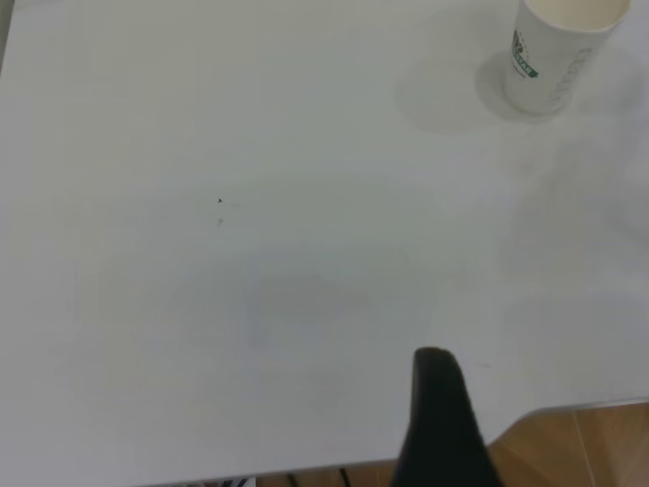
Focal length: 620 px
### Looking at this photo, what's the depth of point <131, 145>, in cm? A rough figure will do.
About 59 centimeters from the camera.

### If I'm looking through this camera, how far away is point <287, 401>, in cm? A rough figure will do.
Roughly 48 centimeters from the viewpoint.

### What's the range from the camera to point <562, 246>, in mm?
Approximately 535 millimeters.

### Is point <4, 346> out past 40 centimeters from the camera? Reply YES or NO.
YES

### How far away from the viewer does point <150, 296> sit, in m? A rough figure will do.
It's about 0.52 meters away.

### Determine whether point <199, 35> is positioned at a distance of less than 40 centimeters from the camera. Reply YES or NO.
NO

